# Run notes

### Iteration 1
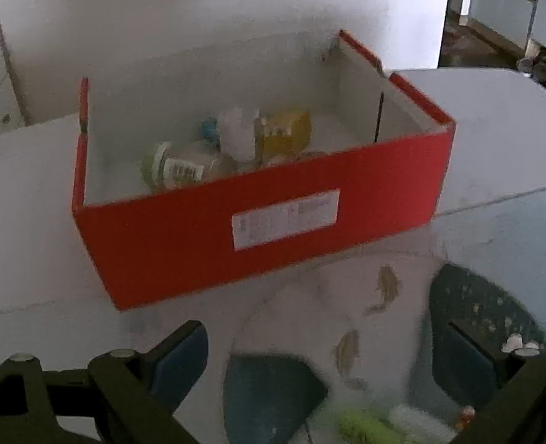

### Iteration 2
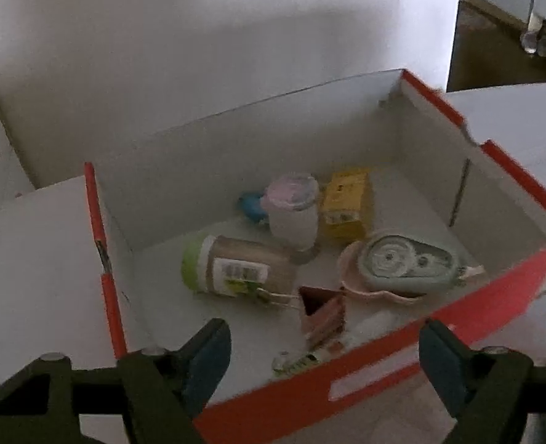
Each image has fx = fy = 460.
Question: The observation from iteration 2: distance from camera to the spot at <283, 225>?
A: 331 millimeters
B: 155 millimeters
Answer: A

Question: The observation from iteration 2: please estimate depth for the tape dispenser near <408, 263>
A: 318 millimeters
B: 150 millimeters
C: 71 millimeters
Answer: A

